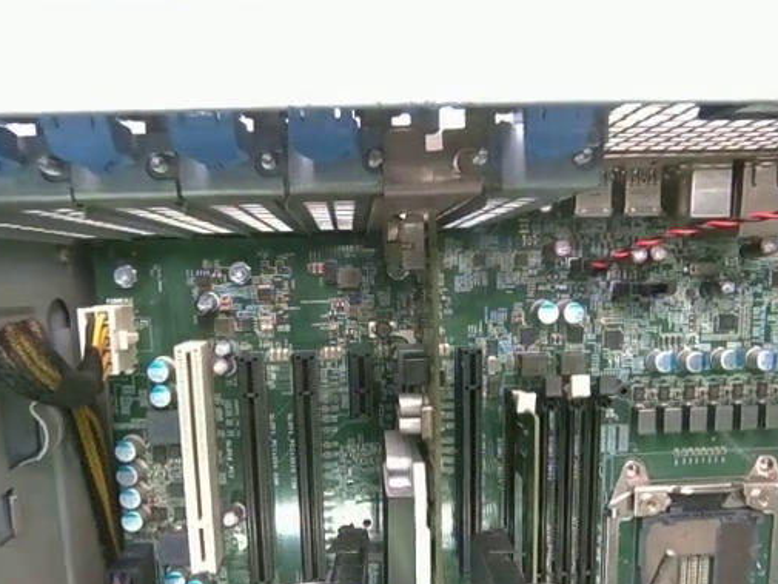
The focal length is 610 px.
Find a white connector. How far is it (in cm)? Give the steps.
Location: (193, 355)
Endpoints: (191, 341), (206, 571)
Apparent span = √((206 - 191)² + (571 - 341)²) = 230 px
Actual span ≈ 8.6 cm
Distance from the camera = focal length × actual span / apparent span = 610 × 8.6 / 230 = 22.8 cm
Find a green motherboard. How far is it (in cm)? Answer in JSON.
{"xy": [607, 406], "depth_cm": 22.7}
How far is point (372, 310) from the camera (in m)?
0.230
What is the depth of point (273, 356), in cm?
23.0
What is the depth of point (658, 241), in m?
0.206
